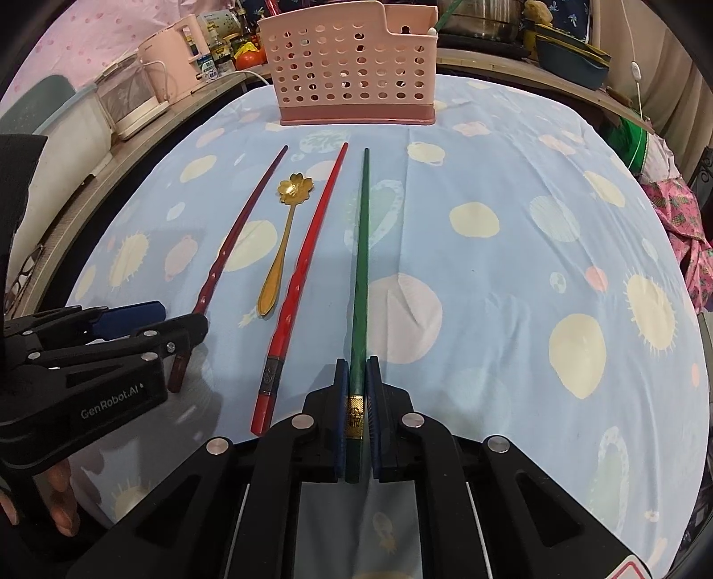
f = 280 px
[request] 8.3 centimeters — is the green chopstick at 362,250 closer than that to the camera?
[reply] No
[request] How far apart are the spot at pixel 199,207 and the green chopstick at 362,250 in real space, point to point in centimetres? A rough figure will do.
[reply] 17 centimeters
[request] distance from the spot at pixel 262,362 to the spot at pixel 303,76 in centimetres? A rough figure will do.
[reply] 29 centimeters
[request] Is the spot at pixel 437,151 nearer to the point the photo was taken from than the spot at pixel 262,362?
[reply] No
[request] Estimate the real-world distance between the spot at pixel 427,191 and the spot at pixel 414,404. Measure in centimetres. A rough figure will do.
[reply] 14 centimeters
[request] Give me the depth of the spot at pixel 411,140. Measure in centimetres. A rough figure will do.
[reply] 22 centimeters
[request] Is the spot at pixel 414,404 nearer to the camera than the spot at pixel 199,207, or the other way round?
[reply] The spot at pixel 414,404
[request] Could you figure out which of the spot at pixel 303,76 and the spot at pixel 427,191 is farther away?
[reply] The spot at pixel 303,76
